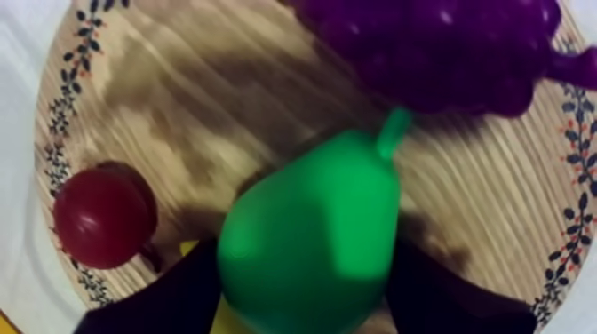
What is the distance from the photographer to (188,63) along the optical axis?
0.154m

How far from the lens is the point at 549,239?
0.143m

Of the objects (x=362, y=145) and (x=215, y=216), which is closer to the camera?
(x=362, y=145)

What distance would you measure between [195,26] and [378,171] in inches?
4.30

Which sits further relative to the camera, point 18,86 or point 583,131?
point 18,86

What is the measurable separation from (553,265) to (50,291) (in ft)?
1.151

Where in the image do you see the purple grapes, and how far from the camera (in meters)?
[435,50], 0.098 meters

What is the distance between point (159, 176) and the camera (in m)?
0.169

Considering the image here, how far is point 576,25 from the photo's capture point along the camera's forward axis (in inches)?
4.65

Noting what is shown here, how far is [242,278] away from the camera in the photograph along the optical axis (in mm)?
114

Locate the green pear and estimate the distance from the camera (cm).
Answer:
(312, 236), 10.8 cm

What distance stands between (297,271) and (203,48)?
110mm

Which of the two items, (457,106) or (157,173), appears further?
(157,173)

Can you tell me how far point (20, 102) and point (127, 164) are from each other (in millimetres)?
112

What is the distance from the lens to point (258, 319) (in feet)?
0.380

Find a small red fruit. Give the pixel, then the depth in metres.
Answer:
[103, 218], 0.133 metres

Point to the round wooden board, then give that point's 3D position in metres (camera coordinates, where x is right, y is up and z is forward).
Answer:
(497, 204), at (0.098, -0.017, 0.148)

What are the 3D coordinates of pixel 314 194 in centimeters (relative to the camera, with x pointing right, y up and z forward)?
(0.5, -0.8, 11.1)

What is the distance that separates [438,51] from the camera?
0.321 feet

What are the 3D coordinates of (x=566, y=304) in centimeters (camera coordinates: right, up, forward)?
(17.1, -8.6, 15.7)

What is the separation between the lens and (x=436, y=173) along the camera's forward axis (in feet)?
0.499
